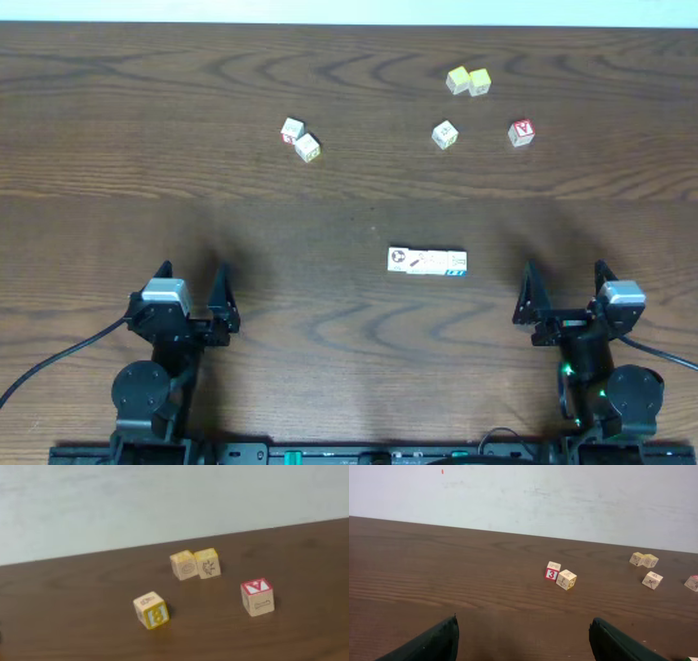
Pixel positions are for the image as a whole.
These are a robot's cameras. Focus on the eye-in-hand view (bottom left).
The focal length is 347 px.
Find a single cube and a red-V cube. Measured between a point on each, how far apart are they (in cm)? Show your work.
Single cube: at (151, 609), depth ≈ 40.2 cm
Red-V cube: at (257, 596), depth ≈ 38.9 cm
Offset in the image plane ≈ 12.3 cm
Depth offset = 40.2 − 38.9 = 1.3 cm
Distance = √(offset in the image plane² + depth offset²) = √(12.3² + 1.3²) = 12.4 cm
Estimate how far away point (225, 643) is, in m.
0.37
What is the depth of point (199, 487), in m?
0.56
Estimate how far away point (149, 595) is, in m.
0.41
